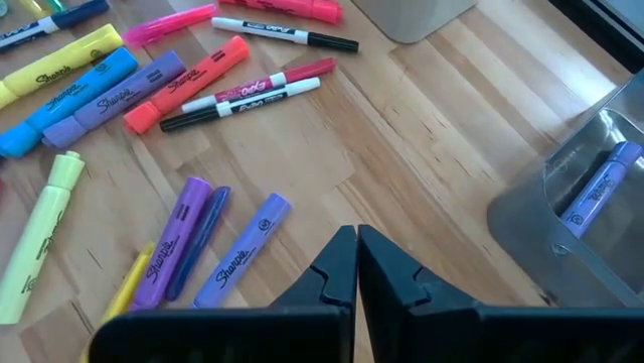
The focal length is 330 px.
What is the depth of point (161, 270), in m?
0.22
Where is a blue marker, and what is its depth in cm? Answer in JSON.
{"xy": [21, 137], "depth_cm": 24.4}
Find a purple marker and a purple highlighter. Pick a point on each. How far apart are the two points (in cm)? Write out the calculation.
Purple marker: pixel (162, 71), depth ≈ 26.9 cm
Purple highlighter: pixel (578, 217), depth ≈ 24.7 cm
Offset in the image plane ≈ 35.0 cm
Depth offset = 26.9 - 24.7 = 2.2 cm
Straight-line distance = √(offset in the image plane² + depth offset²) = √(35.0² + 2.2²) = 35.1 cm
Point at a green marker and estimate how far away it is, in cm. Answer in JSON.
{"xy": [32, 247], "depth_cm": 22.2}
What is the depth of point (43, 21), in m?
0.28
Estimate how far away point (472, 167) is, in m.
0.28
